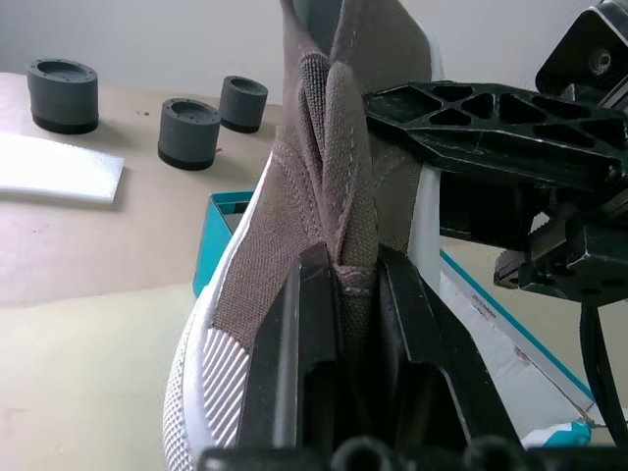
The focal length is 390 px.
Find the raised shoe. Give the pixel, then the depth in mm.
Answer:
(324, 196), 87 mm

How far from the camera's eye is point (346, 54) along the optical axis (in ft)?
0.333

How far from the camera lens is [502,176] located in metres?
0.105

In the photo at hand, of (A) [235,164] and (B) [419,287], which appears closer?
(B) [419,287]

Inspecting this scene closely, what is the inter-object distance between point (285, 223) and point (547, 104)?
0.084 metres

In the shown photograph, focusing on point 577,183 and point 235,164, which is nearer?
point 577,183

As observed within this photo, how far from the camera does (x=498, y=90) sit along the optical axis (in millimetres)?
114

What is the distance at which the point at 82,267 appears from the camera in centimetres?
29.3

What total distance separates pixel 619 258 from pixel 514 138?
0.040m

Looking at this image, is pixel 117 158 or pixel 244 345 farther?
pixel 117 158

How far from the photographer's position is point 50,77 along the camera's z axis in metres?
0.397

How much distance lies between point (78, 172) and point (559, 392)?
1.378ft

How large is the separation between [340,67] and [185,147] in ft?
1.218

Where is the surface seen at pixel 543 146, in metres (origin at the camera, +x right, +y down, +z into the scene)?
(0.060, -0.024, 0.100)

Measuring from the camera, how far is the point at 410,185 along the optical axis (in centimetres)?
10.5

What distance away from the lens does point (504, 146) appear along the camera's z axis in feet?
0.344

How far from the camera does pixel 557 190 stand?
10.9 centimetres

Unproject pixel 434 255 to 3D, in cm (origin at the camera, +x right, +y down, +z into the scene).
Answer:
(3.1, 0.5, 10.0)
